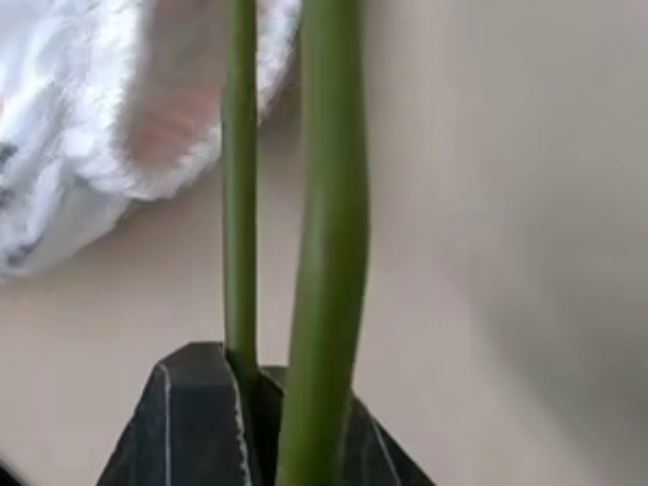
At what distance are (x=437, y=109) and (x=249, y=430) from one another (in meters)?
0.075

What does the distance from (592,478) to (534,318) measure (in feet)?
0.078

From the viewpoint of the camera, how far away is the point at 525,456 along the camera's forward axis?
0.424 feet

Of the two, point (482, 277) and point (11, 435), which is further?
point (11, 435)

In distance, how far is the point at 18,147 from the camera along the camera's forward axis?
169mm

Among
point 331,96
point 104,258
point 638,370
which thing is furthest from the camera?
point 104,258

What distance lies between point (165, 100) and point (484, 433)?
0.261 feet

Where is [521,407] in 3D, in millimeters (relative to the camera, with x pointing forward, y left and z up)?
(129, -29, -24)

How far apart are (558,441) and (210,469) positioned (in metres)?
0.075

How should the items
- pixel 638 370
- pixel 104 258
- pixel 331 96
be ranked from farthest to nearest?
pixel 104 258, pixel 638 370, pixel 331 96

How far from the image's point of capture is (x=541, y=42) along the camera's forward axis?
0.124 meters

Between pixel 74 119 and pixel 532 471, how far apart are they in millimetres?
102

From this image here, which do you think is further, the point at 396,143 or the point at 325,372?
the point at 396,143

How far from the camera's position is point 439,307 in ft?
0.444

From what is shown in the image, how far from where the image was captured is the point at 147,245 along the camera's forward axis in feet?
0.580

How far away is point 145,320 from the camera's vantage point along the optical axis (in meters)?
0.179

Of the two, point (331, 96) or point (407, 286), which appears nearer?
point (331, 96)

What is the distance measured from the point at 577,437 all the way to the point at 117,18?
4.16 inches

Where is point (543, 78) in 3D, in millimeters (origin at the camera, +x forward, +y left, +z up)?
(124, -29, 22)

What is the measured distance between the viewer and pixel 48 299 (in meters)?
0.202

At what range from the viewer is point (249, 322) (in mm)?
92

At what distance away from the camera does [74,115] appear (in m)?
0.161

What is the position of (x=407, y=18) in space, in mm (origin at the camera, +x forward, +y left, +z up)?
(135, -12, 33)
